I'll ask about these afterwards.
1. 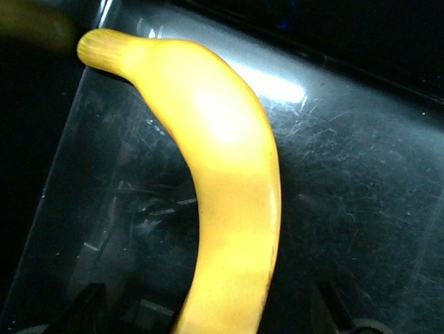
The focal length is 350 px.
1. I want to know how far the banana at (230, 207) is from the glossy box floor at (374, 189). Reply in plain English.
About 0.077 m.
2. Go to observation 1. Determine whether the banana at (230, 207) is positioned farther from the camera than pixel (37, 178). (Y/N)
N
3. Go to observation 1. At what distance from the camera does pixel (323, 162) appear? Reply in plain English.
Looks like 0.166 m.
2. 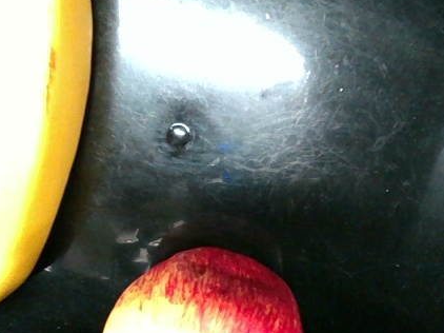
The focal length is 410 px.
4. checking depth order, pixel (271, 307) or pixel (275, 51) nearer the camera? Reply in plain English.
That's pixel (271, 307).
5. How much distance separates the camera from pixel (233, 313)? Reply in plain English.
Depth: 0.115 m.
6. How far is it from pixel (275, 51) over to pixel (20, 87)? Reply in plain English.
Best guess: 0.093 m.
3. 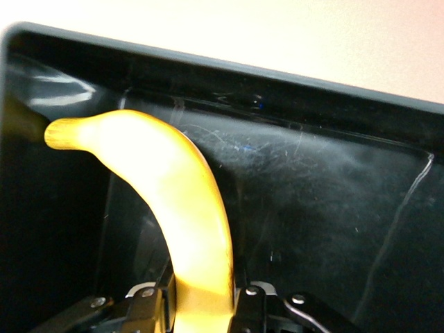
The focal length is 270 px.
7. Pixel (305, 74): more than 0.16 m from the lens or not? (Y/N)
Y
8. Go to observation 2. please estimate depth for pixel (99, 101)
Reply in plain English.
0.168 m from the camera.
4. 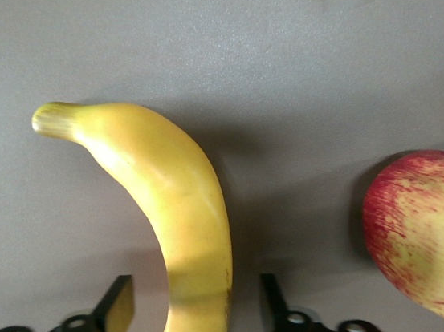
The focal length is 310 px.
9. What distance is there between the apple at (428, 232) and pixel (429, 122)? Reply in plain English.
Somewhere around 0.069 m.
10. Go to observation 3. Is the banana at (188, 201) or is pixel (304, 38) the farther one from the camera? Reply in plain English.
It's pixel (304, 38).
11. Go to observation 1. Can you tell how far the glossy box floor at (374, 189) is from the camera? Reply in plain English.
I'd estimate 0.166 m.
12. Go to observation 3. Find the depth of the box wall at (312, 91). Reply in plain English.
The depth is 0.121 m.
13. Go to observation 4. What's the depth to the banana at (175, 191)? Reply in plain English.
Depth: 0.134 m.
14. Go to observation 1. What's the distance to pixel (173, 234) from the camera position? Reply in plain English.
About 0.172 m.
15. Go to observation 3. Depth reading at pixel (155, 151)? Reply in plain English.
Somewhere near 0.127 m.
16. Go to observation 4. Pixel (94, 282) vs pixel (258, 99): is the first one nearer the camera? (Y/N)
N
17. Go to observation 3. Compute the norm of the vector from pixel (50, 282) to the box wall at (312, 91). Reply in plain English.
I'd say 0.206 m.
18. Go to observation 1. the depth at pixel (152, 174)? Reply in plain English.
0.169 m or so.
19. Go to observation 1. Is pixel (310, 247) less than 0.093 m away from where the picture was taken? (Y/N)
N
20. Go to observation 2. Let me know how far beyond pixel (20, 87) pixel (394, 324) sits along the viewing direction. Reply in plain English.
0.043 m, approximately.
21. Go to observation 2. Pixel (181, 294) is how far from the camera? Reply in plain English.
Estimated at 0.118 m.
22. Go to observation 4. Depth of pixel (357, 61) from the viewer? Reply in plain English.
Maybe 0.150 m.
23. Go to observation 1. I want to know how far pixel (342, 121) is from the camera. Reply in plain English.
0.163 m, roughly.
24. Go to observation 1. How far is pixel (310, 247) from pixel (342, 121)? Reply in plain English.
Close to 0.063 m.
